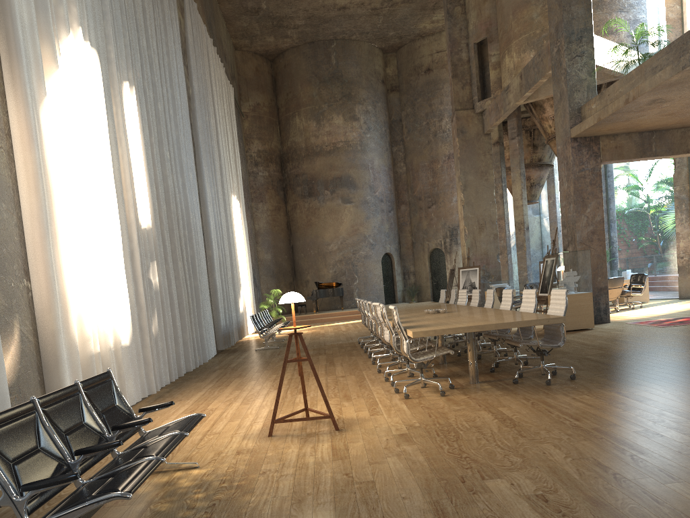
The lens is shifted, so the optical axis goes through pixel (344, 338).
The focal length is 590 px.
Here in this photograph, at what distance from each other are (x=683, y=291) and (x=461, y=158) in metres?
7.67

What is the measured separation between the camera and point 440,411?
18.8 ft

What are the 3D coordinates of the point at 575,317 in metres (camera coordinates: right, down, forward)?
(4.46, -0.42, 11.47)

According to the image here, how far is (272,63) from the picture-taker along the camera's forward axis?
2638 centimetres

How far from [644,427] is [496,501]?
1873mm

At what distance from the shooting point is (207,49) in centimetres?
1608

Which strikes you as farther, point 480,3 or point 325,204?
point 325,204

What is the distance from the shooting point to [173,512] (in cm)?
367

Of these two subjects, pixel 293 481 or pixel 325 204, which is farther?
pixel 325 204

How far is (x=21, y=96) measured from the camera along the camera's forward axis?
5261mm

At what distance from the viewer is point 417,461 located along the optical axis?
13.9ft

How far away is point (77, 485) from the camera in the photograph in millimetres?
3371

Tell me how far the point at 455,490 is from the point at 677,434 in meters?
1.88

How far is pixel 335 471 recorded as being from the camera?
418 centimetres

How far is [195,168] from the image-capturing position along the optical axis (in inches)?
507

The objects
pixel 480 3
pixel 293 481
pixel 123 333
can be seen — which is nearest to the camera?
pixel 293 481

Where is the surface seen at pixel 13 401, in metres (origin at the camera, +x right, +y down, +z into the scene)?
(-2.73, 0.51, 4.88)

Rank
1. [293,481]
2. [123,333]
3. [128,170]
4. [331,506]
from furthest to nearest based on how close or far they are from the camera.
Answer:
[128,170] > [123,333] > [293,481] > [331,506]

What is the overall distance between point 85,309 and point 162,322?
9.27ft

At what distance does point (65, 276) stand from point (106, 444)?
2930mm

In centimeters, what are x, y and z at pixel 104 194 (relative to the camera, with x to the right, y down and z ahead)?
(-287, -172, 706)

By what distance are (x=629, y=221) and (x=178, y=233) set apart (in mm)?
31842
